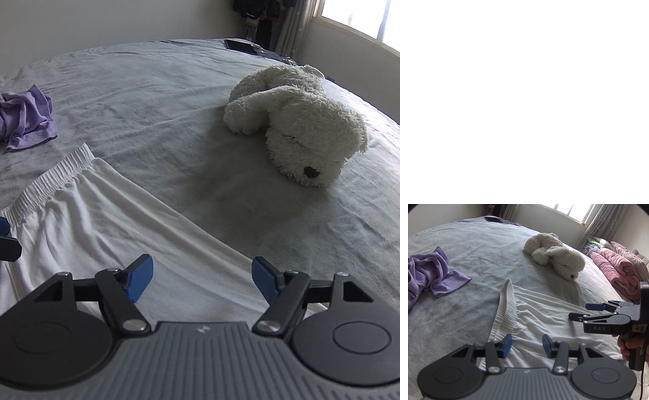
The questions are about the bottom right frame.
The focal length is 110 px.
In camera coordinates, the surface at (496, 305) has a depth of 20 cm.
Looking through the camera, the surface at (583, 279) is about 50 cm away.
Measured from the camera, the grey bed at (480, 249) is 34 cm away.
